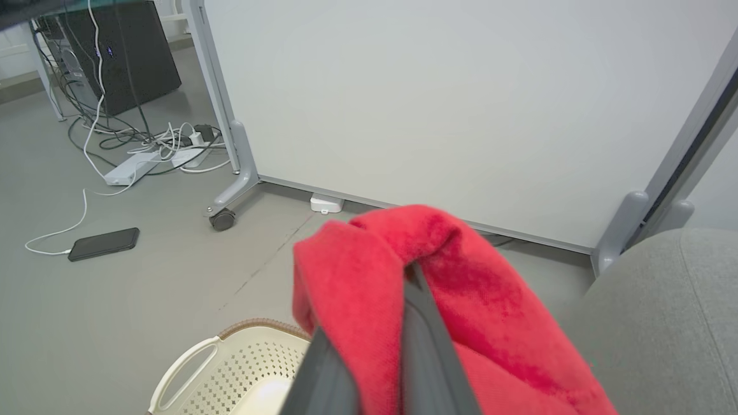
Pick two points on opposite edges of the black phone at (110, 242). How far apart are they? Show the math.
Physical size ≈ 17.5 cm
Endpoints: (69, 252), (138, 236)
Size in pixels = √((138 - 69)² + (252 - 236)²) = 71 px
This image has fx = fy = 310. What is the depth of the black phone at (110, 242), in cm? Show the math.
Depth = focal length × physical size / size in pixels = 310 × 17.5 / 71 = 76.4 cm
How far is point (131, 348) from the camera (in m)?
0.597
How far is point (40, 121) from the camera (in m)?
1.478
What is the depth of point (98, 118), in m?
1.354
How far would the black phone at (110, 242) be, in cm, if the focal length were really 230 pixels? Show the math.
Depth = focal length × physical size / size in pixels = 230 × 17.5 / 71 = 56.7 cm
